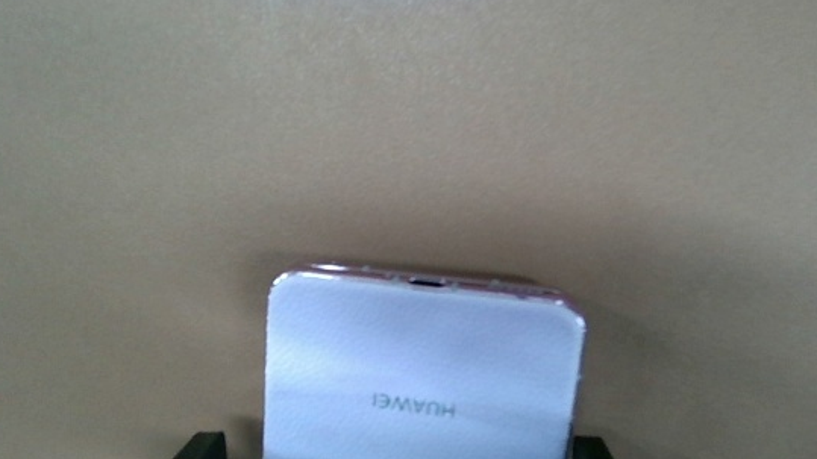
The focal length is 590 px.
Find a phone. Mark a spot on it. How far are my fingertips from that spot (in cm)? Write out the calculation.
Where the fingertips would meet: pixel (404, 450), depth ≈ 16.4 cm
Phone: pixel (420, 390), depth ≈ 13.5 cm
Forward = object depth − fingertip depth = 13.5 − 16.4 = -2.9 cm
Right of the fingertips ≈ 0.6 cm
Down from the fingertips ≈ -2.4 cm
Straight-line distance = √(forward² + right² + down²) = √((-2.9)² + 0.6² + (-2.4)²) = 3.8 cm
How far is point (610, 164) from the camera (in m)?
0.14
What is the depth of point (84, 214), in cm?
15.1
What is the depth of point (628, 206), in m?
0.14
